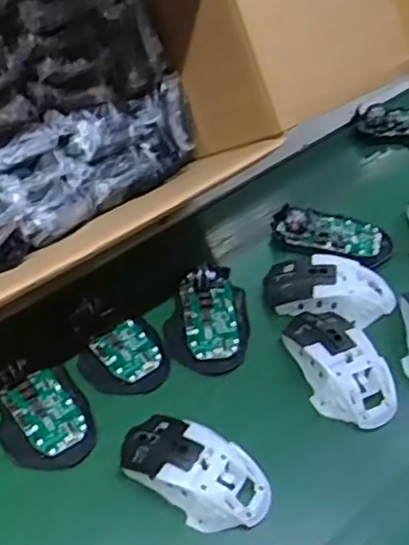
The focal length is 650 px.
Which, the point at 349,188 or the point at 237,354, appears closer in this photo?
the point at 237,354

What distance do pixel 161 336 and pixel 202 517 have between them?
174 mm

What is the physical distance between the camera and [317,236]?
0.653m

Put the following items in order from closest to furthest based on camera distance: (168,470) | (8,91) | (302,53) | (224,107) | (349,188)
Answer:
(168,470), (8,91), (224,107), (302,53), (349,188)

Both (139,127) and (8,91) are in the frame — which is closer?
(8,91)

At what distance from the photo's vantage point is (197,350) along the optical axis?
1.830 ft

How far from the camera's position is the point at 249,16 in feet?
2.317

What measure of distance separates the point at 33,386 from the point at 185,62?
1.042ft

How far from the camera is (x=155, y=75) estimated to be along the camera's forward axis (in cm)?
60.9

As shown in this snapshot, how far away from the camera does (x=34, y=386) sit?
1.722ft

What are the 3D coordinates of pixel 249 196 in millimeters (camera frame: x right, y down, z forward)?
(58, -96, 877)

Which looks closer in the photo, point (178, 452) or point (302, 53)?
point (178, 452)

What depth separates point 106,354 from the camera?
21.65 inches

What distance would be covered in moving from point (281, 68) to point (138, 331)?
0.319 m

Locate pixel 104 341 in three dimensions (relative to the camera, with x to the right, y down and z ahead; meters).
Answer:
(-0.087, 0.060, 0.559)

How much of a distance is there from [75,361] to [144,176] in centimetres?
17.5

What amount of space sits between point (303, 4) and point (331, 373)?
1.152 ft

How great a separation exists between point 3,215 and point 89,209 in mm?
92

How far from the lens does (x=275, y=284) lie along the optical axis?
600 mm

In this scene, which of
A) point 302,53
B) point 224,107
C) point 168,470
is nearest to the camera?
point 168,470

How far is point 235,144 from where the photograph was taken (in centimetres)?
59.7

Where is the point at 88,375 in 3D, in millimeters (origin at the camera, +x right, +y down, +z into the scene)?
(-98, 88, 543)

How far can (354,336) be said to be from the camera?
1.766ft
